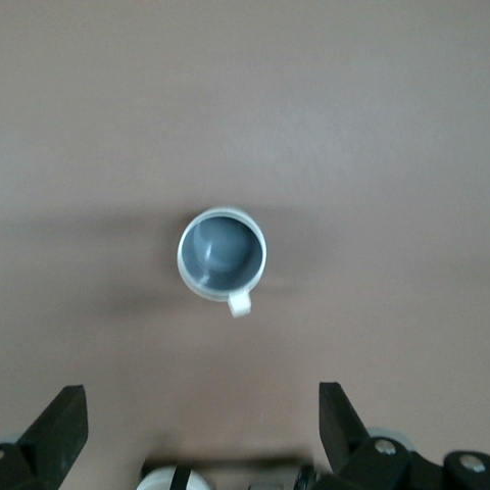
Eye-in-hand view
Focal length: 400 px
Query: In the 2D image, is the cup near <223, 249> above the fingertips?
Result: Yes
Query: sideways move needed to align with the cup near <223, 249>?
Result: 7 millimetres right
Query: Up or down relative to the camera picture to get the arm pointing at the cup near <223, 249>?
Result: Up
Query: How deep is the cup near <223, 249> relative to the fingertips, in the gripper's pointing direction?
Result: About 290 millimetres
